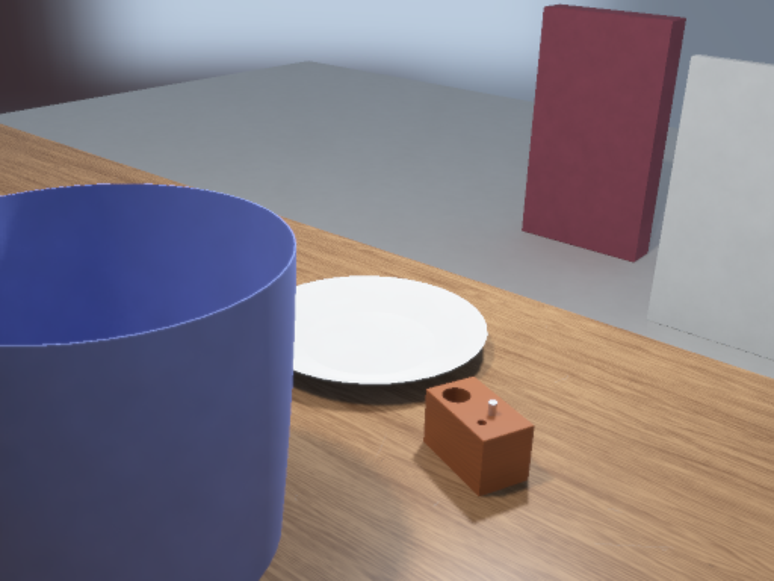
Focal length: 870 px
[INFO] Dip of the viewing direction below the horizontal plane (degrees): 25
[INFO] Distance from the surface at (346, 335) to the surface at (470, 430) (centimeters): 27.0
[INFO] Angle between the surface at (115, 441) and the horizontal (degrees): 87
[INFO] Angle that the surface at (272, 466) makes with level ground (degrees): 86
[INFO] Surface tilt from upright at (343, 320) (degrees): 89
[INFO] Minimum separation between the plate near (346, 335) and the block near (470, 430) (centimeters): 5.5
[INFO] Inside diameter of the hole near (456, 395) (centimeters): 2.4
